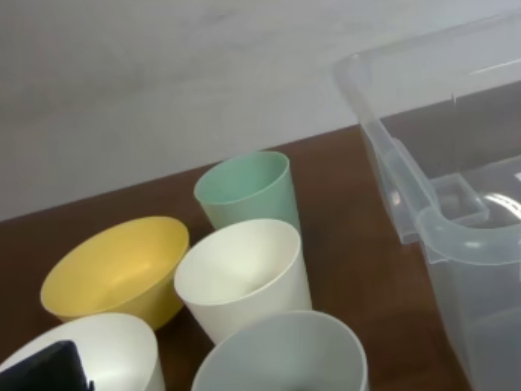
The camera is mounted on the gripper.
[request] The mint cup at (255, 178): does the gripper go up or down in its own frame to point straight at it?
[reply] down
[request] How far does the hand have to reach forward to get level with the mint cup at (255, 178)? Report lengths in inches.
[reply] 11.5 in
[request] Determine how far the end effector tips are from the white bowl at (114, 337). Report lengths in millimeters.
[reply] 278 mm
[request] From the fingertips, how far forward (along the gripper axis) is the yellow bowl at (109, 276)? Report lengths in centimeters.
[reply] 28.2 cm
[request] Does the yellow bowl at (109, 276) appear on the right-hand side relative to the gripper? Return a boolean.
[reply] false
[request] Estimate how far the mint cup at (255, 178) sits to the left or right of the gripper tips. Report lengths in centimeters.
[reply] 5.7 cm left
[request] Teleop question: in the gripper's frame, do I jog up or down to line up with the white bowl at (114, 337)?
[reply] down
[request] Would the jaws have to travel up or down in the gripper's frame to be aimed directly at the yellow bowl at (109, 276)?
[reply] down
